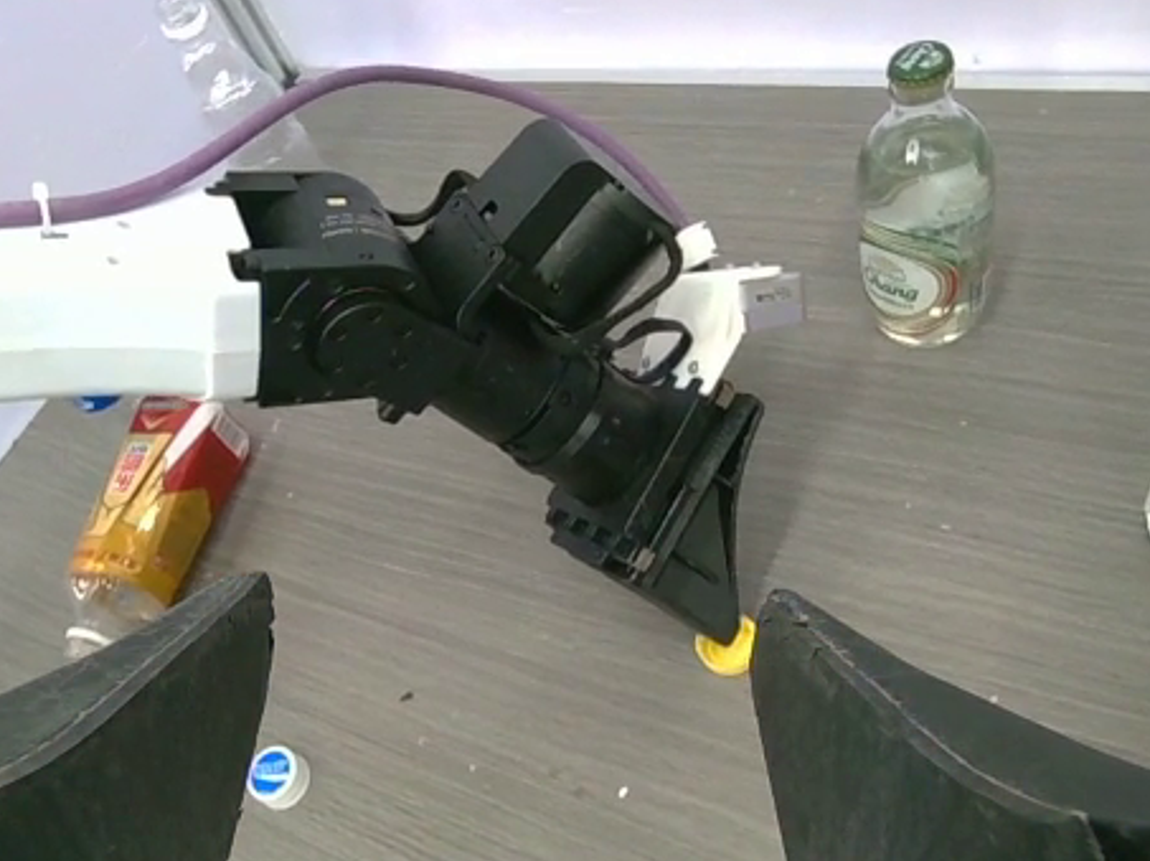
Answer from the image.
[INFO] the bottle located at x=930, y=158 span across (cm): 6.2
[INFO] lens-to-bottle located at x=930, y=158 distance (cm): 46.0
